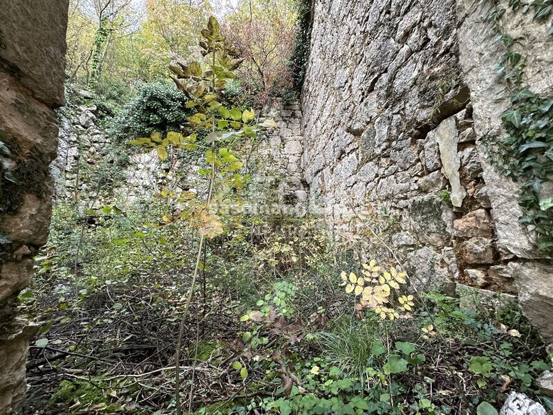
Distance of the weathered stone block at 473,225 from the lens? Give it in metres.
1.834 m.

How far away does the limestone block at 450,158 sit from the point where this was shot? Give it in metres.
Roughly 1.976 m.

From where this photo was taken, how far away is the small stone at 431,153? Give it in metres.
Around 2.147 m.

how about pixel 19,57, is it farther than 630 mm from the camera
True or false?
true

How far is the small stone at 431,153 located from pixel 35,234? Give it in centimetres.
Roughly 247.8 cm in a straight line.

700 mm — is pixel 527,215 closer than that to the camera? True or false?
false

